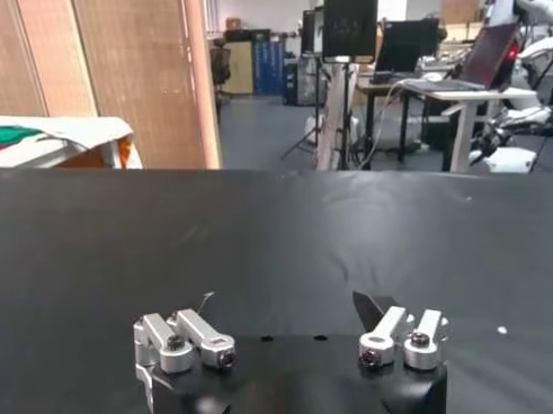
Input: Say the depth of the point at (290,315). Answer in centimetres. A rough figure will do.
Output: 32 cm
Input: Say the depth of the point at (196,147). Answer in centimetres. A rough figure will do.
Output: 210 cm
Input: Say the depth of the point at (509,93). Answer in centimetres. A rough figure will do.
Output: 140 cm
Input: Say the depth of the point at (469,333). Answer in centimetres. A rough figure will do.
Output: 29 cm
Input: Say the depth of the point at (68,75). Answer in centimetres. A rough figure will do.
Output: 188 cm
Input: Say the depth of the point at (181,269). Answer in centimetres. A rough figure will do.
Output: 39 cm
